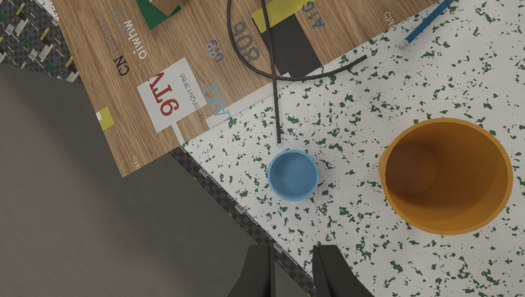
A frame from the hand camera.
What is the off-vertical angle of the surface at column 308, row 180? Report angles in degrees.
90

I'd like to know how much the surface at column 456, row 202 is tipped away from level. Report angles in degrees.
83

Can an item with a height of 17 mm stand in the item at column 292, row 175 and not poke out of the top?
Yes

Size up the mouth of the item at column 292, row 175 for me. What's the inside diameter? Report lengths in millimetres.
49

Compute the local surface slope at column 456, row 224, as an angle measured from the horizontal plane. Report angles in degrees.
83

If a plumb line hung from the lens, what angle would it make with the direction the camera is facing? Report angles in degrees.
14

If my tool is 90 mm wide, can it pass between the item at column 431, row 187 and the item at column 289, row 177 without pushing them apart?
No

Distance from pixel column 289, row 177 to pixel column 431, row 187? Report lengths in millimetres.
145

